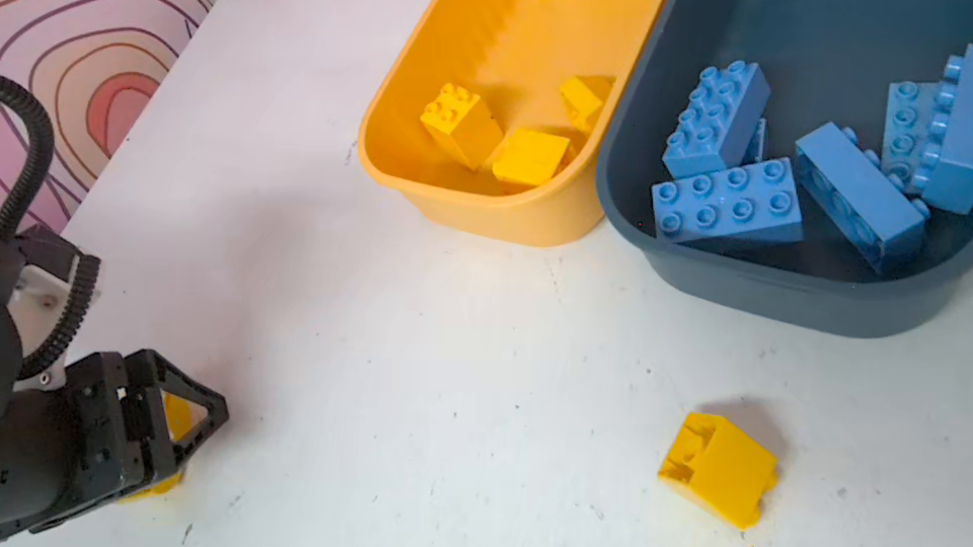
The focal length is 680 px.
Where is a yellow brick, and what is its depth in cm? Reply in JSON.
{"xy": [529, 156], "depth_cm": 39.8}
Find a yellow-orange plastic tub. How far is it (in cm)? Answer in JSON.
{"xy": [543, 8], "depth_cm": 51.3}
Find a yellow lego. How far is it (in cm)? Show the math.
Pixel: (719, 468)
Endpoints: (701, 504), (745, 432)
Apparent span = sqrt((745 - 701)^2 + (504 - 432)^2) = 84 px
Actual span ≈ 3.3 cm
Depth = focal length * actual span / apparent span = 680 * 3.3 / 84 = 26.7 cm
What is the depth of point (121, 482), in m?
0.331
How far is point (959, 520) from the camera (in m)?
0.258
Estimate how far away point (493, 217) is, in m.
0.369
